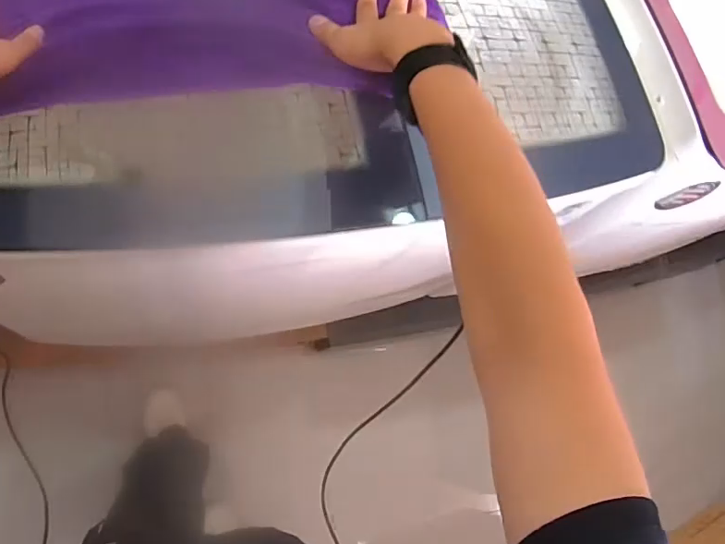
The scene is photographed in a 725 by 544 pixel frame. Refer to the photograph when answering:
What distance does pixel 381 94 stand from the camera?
50.0 cm

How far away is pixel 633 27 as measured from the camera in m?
0.651

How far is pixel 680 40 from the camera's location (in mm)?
625

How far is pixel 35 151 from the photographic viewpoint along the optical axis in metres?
0.390

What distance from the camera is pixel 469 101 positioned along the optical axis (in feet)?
1.097

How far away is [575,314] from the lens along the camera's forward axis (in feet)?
0.889

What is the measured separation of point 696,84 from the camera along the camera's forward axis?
0.614 metres

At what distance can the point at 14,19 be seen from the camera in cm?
39.3
